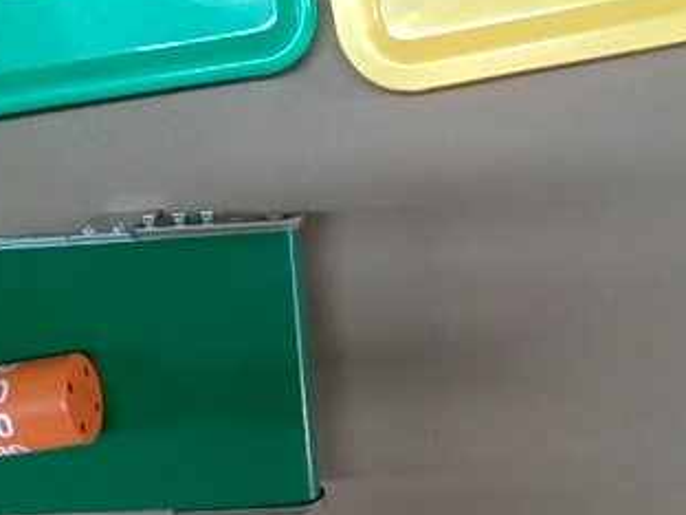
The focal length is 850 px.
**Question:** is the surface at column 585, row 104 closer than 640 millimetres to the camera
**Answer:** yep

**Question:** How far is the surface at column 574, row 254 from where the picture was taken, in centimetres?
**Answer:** about 48.3 centimetres

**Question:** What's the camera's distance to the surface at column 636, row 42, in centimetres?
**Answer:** about 43.2 centimetres

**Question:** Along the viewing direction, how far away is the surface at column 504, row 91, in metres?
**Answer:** about 0.463 metres

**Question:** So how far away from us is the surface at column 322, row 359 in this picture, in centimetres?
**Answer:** about 50.4 centimetres

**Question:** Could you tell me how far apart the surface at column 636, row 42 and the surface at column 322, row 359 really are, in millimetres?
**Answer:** about 243 millimetres

